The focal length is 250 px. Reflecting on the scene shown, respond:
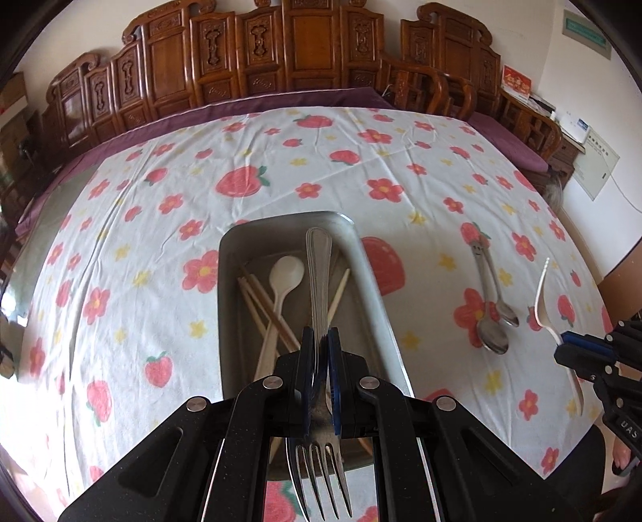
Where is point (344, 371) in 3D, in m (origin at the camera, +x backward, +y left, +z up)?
(-0.086, -0.009, -0.036)

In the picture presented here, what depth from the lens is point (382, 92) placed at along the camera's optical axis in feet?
3.02

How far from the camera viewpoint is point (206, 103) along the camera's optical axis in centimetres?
90.0

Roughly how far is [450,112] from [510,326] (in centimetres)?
87.0

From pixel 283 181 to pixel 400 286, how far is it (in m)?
0.22

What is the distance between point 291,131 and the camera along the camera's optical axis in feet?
1.41

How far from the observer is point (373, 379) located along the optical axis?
81 mm

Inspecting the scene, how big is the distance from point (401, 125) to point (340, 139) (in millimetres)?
184

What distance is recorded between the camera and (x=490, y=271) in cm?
26.0

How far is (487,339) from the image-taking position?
20.1cm

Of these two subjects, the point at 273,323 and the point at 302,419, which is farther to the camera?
the point at 273,323

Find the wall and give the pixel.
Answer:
(542, 40)

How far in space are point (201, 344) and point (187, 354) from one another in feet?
0.06

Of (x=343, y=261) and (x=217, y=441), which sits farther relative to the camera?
(x=343, y=261)

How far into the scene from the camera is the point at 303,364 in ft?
0.30

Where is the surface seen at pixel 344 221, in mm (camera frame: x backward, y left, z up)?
(-223, -22, 48)

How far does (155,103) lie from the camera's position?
804 mm

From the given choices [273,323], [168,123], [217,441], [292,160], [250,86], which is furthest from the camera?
[250,86]
